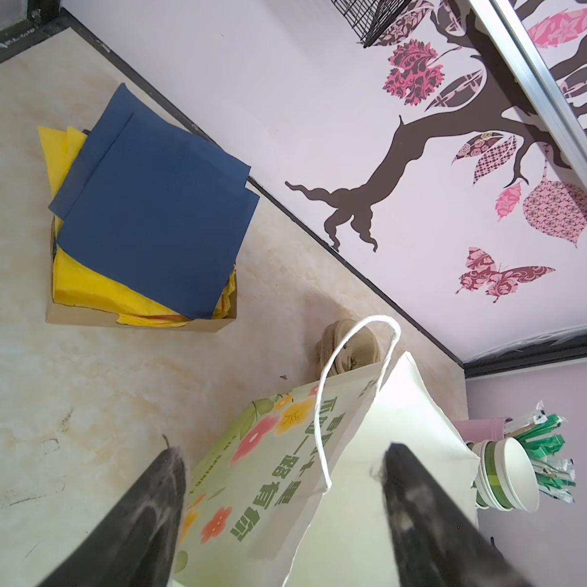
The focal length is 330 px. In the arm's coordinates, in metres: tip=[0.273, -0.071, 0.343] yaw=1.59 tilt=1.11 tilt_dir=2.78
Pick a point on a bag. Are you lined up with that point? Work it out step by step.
Bag: pixel (284, 520)
Where the gripper would land if lowered vertically: (77, 479)
Gap right in the image ~ 0.085 m
Gap up in the image ~ -0.023 m
Image right, in the arm's axes = (cos(yaw), sin(yaw)) = (cos(1.59), sin(1.59)) = (-0.019, 1.000)
Image up, in the arm's axes = (-sin(yaw), cos(yaw)) = (-1.000, -0.019)
Move = gap right * image right + gap up * image up = 0.085 * (-0.019, 1.000) + (-0.023) * (-1.000, -0.019) = (0.021, 0.085) m
Goal = tip + move = (0.273, -0.071) + (0.021, 0.085) = (0.294, 0.014) m
Length of the move = sqrt(0.021**2 + 0.085**2) = 0.088 m
Lined up (within 0.02 m)? 0.088 >= 0.02, so no
